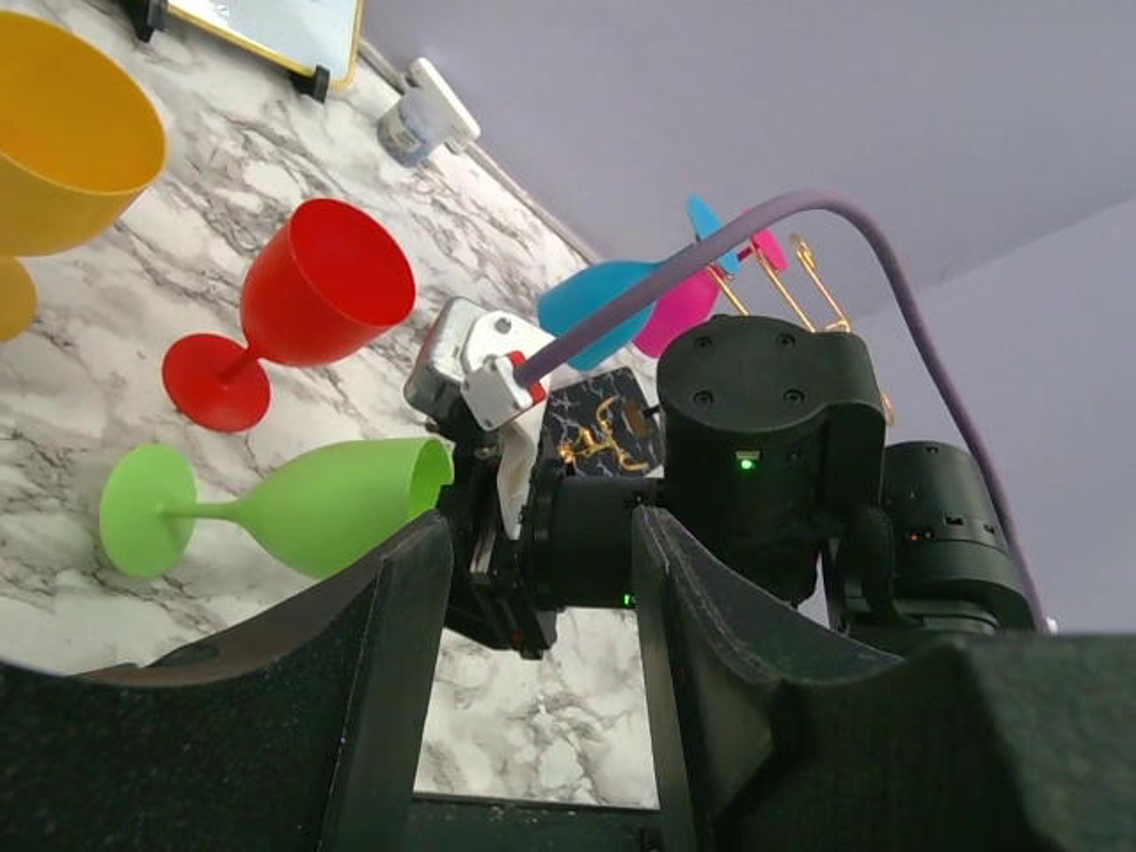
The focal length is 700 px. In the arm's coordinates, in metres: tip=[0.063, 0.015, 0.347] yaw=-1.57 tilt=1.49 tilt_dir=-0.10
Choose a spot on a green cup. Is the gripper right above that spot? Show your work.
Green cup: at (341, 497)
Spot straight below the gripper: (27, 724)
Gap right in the picture ~ 0.057 m
Gap up in the picture ~ 0.093 m
Picture right, in the arm's axes = (cos(yaw), sin(yaw)) = (cos(-1.57), sin(-1.57)) = (0.001, -1.000)
Picture up, in the arm's axes = (-sin(yaw), cos(yaw)) = (1.000, 0.001)
Move = gap right * picture right + gap up * picture up = 0.057 * (0.001, -1.000) + 0.093 * (1.000, 0.001) = (0.093, -0.057) m
New position = tip + move = (0.063, 0.015) + (0.093, -0.057) = (0.156, -0.042) m
Length of the move = sqrt(0.093**2 + (-0.057)**2) = 0.109 m
Lined up (within 0.02 m)? 0.109 >= 0.02, so no
